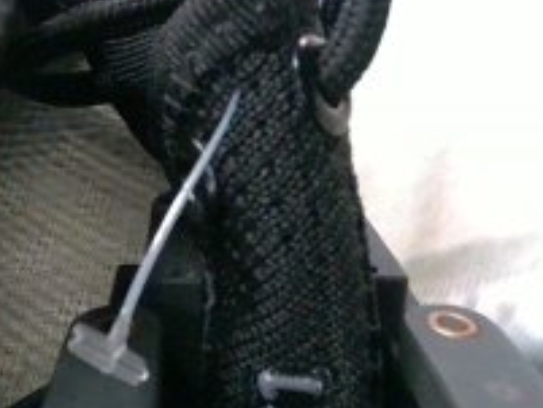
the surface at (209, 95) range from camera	7 cm
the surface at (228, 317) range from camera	7 cm
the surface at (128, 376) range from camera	6 cm
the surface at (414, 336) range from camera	7 cm
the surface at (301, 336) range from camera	7 cm
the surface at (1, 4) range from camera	8 cm
